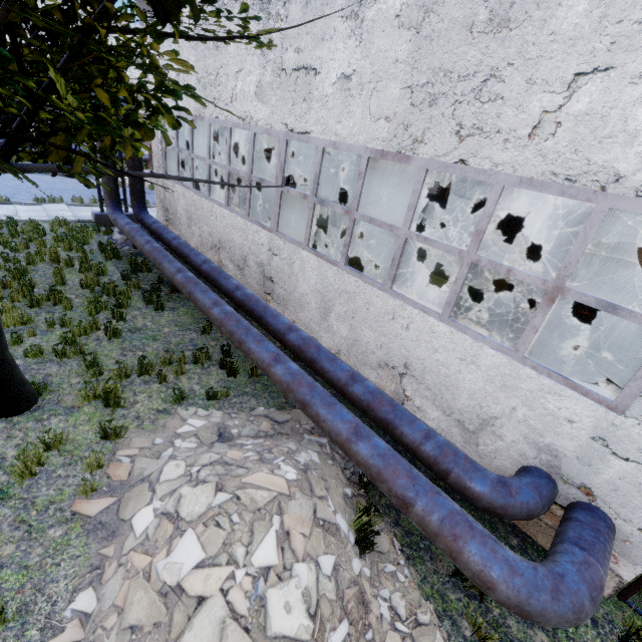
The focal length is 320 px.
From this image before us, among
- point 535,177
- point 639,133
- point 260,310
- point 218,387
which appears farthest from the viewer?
point 260,310

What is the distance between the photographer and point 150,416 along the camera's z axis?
6172mm

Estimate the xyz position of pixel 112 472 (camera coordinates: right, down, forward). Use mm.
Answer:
(-3298, 2408, 5086)

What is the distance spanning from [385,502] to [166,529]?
344cm

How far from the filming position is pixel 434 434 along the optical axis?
17.4ft

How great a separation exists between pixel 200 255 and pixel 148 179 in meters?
18.1

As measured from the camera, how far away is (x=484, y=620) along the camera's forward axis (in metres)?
4.04

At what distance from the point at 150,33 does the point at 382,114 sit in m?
3.82

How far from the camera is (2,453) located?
5.06m

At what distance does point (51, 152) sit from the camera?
3119mm

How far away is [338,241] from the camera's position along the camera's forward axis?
870 centimetres

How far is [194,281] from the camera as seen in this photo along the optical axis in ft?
28.5

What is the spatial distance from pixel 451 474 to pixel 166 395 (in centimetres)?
558

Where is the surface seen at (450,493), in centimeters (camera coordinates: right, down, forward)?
(238, 315, 589)

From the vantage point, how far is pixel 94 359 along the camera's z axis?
6.92m

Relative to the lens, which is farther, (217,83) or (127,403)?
(217,83)

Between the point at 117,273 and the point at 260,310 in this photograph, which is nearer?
the point at 260,310

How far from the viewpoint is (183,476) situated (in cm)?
466

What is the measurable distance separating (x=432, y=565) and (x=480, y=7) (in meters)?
7.93

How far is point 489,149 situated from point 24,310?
10.3 metres

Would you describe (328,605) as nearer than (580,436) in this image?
Yes

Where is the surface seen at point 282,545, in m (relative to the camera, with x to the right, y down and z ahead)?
(-0.46, 2.66, 3.81)

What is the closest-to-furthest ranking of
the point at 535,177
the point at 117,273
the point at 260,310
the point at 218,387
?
1. the point at 535,177
2. the point at 218,387
3. the point at 260,310
4. the point at 117,273
